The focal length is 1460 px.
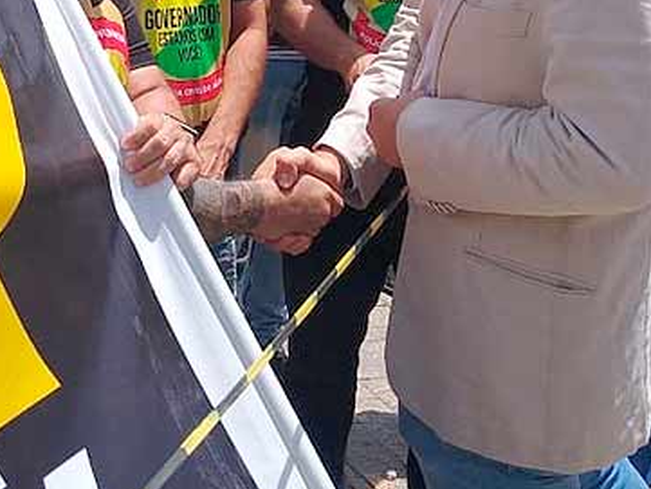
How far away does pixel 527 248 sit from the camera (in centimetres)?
219

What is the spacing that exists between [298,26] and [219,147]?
39cm

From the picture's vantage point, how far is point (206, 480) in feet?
5.78

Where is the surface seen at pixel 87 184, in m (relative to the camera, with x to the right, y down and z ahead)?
(-0.29, -0.07, 1.77)

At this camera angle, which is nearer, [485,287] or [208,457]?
[208,457]

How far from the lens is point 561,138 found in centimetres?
203

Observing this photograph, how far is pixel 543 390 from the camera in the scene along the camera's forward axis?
2.20 m

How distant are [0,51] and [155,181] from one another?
0.30 m

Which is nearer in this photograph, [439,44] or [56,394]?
[56,394]

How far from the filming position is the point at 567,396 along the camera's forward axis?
220 cm

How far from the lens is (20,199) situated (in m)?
1.64

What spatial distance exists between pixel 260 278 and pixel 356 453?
67 centimetres

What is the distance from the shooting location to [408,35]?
2.72 m

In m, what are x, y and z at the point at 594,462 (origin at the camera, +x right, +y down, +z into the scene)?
(0.39, 0.32, 2.23)

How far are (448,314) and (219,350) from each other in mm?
537

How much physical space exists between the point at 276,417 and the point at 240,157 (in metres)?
2.11

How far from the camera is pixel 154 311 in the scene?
181cm

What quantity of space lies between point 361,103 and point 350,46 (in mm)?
1025

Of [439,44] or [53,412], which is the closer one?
[53,412]

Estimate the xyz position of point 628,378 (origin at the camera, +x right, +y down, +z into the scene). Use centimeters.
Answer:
(45, 20, 228)

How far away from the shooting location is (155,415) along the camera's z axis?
1.75 m
